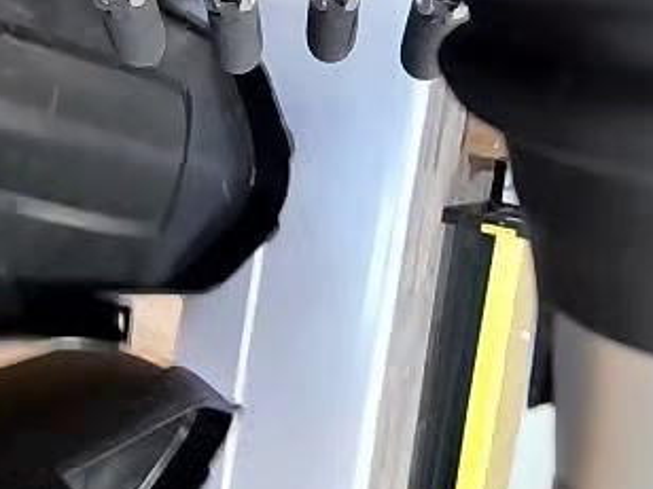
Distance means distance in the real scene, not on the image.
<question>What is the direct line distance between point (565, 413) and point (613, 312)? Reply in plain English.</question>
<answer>They're about 1.6 centimeters apart.</answer>
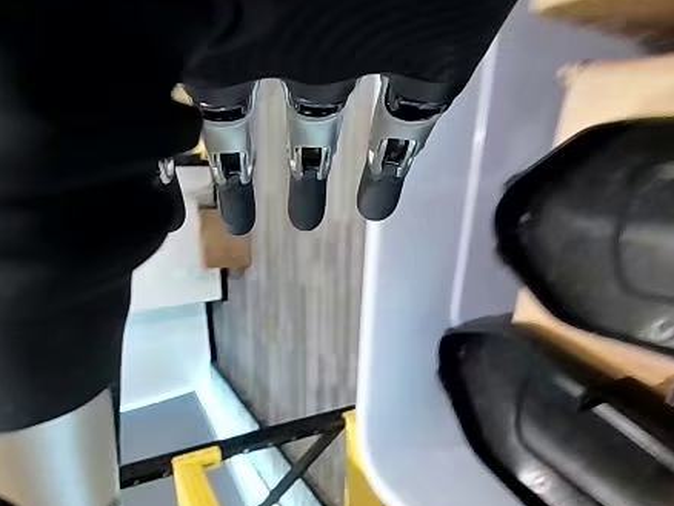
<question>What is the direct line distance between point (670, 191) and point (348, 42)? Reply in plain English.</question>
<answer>They're about 24.9 centimeters apart.</answer>
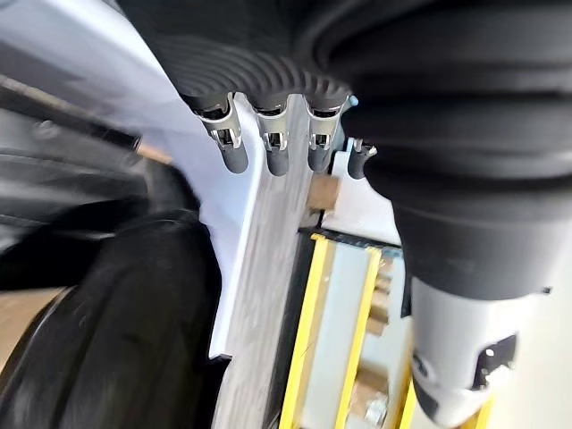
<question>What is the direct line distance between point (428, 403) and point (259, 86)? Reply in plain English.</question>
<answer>They're about 10.1 centimeters apart.</answer>
